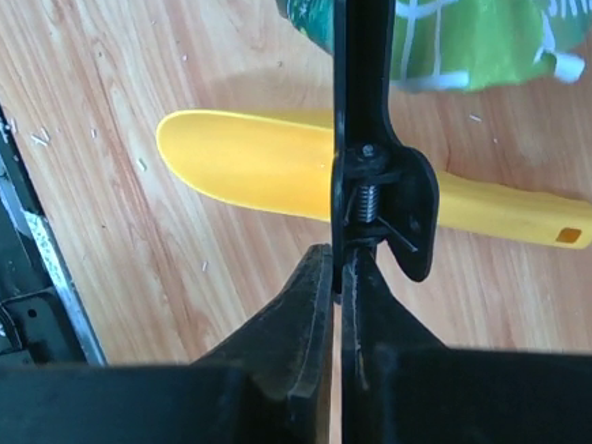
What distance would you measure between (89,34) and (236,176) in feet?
0.399

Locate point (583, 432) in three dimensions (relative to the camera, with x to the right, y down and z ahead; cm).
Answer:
(1.6, 1.2, 3.2)

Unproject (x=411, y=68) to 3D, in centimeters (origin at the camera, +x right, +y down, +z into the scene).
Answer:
(2.9, -3.8, 14.0)

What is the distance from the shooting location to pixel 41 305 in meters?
0.397

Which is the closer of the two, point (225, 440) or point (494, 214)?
point (225, 440)

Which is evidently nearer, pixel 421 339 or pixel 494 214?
pixel 421 339

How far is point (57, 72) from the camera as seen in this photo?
35.1 cm

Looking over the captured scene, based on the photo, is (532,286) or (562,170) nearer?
(562,170)

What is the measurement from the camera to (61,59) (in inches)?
13.68

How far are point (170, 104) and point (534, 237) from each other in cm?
21.7

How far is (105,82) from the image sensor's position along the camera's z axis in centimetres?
34.6

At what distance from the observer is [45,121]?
361mm

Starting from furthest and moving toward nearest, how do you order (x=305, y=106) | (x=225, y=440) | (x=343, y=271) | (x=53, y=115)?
(x=53, y=115) > (x=305, y=106) > (x=343, y=271) > (x=225, y=440)

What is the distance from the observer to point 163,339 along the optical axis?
15.41 inches

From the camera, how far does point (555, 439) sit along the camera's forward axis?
32mm

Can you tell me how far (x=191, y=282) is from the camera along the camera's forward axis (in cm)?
37.5

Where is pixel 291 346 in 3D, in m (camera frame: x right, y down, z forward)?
(0.000, 0.018, 0.086)

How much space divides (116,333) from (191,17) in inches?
8.23

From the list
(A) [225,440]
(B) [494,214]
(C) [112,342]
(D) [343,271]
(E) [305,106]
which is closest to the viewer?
(A) [225,440]

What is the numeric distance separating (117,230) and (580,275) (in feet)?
0.917

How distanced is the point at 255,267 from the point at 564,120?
197 mm

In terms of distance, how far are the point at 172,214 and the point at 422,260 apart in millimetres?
252

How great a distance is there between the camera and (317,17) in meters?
0.190
